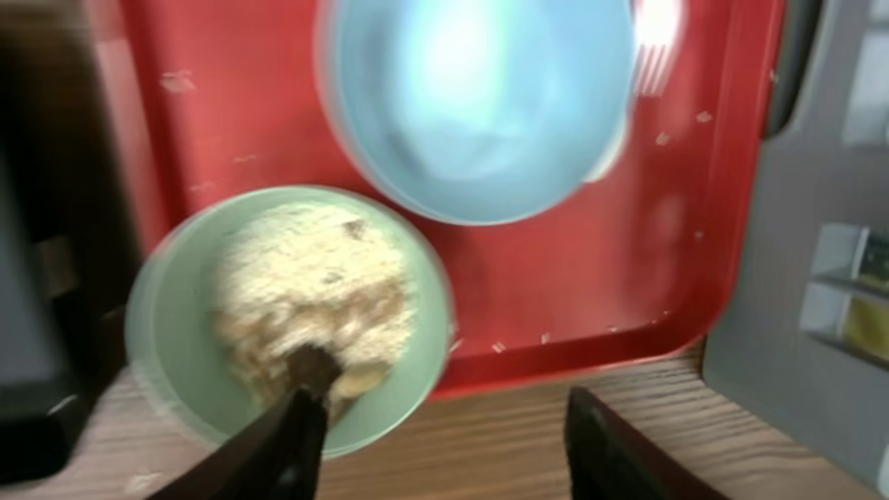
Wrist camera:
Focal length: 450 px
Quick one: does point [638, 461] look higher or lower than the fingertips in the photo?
Lower.
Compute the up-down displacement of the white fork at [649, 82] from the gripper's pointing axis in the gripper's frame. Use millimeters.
Up: 49 mm.
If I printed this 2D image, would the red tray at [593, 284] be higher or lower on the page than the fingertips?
Higher.
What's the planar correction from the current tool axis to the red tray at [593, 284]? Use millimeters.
Right: 85 mm, then down: 58 mm.
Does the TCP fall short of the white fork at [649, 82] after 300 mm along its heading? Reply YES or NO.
NO.
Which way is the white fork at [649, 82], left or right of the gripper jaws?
Right.
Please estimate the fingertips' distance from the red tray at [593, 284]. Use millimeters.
About 184 mm.
